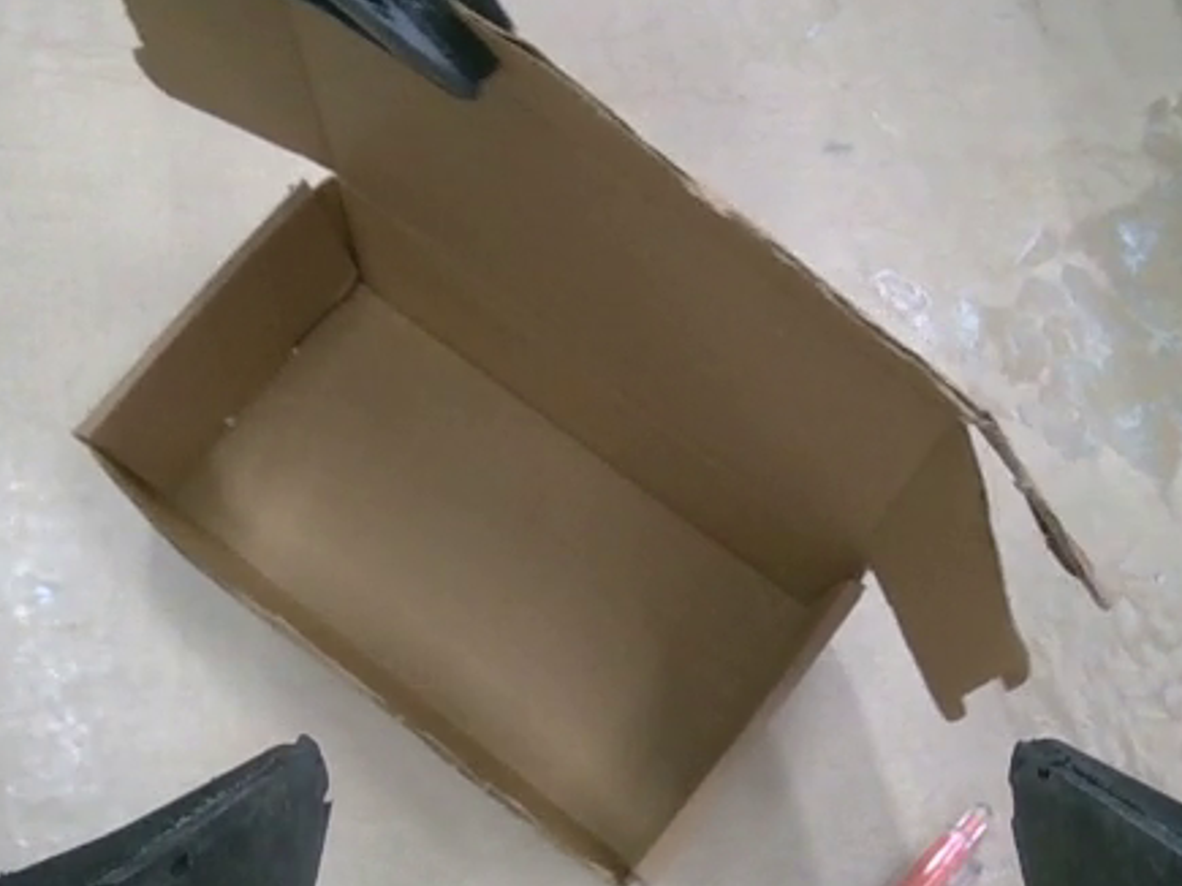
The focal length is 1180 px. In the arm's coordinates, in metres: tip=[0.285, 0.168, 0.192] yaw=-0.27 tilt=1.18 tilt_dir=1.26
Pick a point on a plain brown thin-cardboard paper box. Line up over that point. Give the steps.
Plain brown thin-cardboard paper box: at (514, 428)
Going straight down, the gripper lands at: (612, 859)
Offset right in the image ≈ -0.031 m
Offset up in the image ≈ 0.128 m
Image right, in the arm's axes = (cos(yaw), sin(yaw)) = (cos(-0.27), sin(-0.27)) = (0.964, -0.267)
Image up, in the arm's axes = (-sin(yaw), cos(yaw)) = (0.267, 0.964)
Move = offset right × image right + offset up × image up = -0.031 × (0.964, -0.267) + 0.128 × (0.267, 0.964) = (0.004, 0.132) m
New position = tip + move = (0.285, 0.168) + (0.004, 0.132) = (0.289, 0.300) m
Distance to move = √(0.004² + 0.132²) = 0.132 m
Lined up already (within 0.02 m)? 0.132 ≥ 0.02, so no
